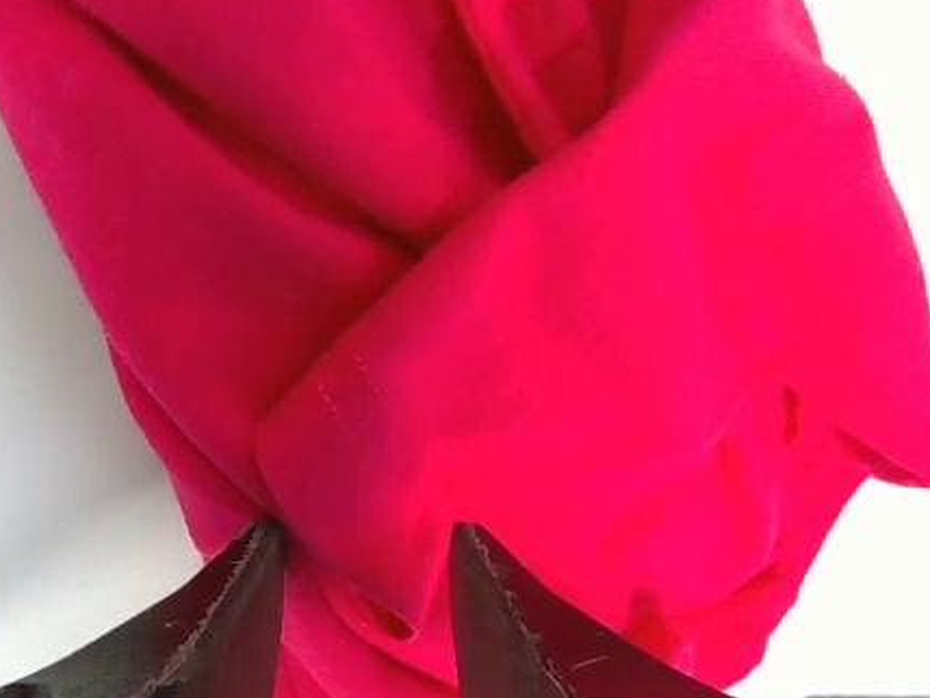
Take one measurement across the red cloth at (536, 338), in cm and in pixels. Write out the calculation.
True size ~ 13.9 cm
Opposite edges: (169, 469), (899, 210)
Size in pixels = sqrt((899 - 169)**2 + (469 - 210)**2) = 775 px
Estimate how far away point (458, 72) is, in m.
0.13
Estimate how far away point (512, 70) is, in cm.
13.3
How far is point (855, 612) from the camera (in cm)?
33.0
